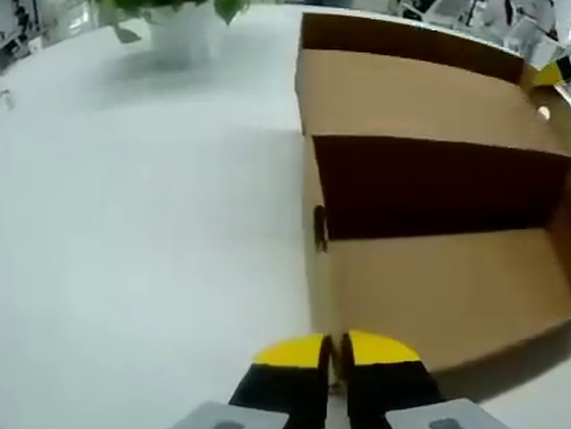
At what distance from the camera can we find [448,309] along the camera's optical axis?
18.6 centimetres

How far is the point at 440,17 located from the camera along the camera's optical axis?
1840 mm

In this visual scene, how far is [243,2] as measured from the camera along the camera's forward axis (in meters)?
0.373

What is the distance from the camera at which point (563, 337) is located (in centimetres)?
16.3

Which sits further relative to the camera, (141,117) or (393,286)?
(141,117)

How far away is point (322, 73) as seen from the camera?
0.801ft

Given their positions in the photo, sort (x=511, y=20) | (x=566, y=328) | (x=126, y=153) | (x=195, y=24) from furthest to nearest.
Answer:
(x=511, y=20)
(x=195, y=24)
(x=126, y=153)
(x=566, y=328)

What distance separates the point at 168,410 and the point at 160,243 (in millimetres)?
140

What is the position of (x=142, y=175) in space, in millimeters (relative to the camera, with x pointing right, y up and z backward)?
(-161, 41, -296)

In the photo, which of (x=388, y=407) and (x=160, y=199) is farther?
(x=160, y=199)

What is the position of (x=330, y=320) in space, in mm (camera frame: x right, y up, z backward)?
(17, -44, -115)

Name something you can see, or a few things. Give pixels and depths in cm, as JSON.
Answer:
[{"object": "brown cardboard shoe box", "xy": [466, 290], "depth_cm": 19.5}, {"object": "white table", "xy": [122, 235], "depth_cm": 24.8}]

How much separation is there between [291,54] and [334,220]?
418 mm

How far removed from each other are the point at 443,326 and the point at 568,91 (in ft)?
17.005

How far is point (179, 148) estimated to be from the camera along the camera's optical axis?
32.4 centimetres

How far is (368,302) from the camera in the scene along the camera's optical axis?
19.6cm

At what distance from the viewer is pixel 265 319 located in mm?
204

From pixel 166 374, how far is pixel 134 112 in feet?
1.192
